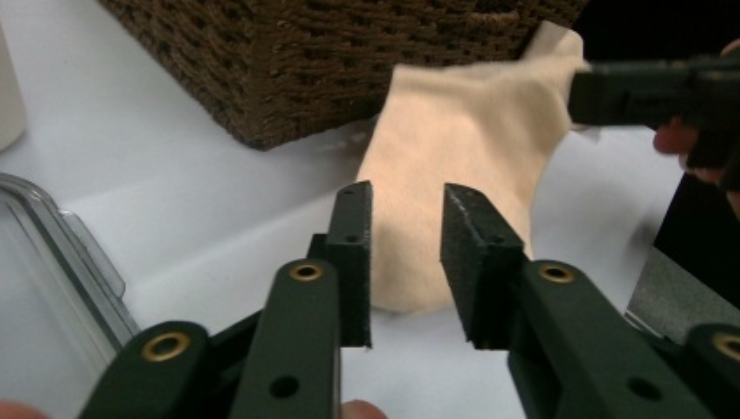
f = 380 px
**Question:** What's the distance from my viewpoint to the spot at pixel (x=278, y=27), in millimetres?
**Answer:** 150

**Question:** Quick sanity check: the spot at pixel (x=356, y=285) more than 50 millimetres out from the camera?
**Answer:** Yes.

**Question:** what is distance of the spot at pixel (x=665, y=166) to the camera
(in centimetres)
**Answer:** 33.9

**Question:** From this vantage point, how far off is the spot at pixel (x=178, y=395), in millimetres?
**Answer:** 49

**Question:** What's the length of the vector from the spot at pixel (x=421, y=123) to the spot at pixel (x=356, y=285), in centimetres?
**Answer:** 10.1

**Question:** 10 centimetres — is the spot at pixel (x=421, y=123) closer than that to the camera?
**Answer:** No.

